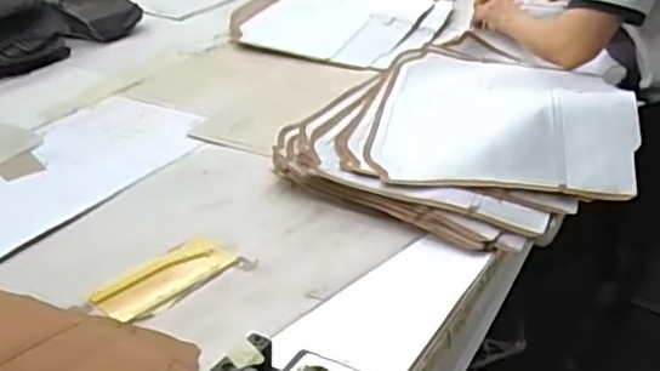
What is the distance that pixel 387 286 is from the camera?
68.5 cm

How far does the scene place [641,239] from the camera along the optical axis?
4.842ft

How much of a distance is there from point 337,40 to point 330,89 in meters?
0.210

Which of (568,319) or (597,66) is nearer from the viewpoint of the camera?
(597,66)

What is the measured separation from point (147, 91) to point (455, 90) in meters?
0.509

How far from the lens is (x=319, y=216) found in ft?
2.671

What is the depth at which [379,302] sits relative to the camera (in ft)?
2.171

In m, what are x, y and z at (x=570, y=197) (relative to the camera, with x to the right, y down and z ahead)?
(0.266, 0.013, 0.771)

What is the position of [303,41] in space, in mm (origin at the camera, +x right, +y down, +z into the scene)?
(-51, -280, 1359)

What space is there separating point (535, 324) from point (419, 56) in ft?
2.672

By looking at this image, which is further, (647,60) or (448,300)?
(647,60)

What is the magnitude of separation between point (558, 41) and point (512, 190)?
0.443m

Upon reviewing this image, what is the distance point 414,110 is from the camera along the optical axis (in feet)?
3.127

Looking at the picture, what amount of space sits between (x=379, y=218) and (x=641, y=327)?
99.9 centimetres

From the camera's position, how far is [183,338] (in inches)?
25.06

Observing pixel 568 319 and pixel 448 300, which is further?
pixel 568 319

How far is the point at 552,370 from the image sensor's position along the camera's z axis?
64.14 inches

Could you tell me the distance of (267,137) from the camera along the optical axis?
1011 mm

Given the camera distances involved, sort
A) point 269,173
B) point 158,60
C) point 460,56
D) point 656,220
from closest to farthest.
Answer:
point 269,173, point 460,56, point 158,60, point 656,220

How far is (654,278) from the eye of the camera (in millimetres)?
1487

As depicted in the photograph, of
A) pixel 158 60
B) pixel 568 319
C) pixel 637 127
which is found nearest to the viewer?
pixel 637 127

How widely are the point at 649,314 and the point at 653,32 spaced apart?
2.203 feet

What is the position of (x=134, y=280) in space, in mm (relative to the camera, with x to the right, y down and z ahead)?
(-198, 96, 705)
